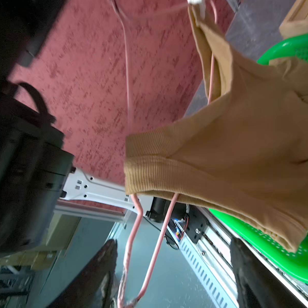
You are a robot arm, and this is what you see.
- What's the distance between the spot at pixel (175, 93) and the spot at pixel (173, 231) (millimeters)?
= 514
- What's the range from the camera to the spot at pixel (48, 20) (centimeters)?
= 9.0
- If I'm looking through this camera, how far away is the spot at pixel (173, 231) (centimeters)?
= 54.5
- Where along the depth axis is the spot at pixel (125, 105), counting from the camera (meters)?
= 0.681
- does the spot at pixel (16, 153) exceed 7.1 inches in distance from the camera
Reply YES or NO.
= NO
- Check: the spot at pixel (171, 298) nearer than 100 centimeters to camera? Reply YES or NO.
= YES
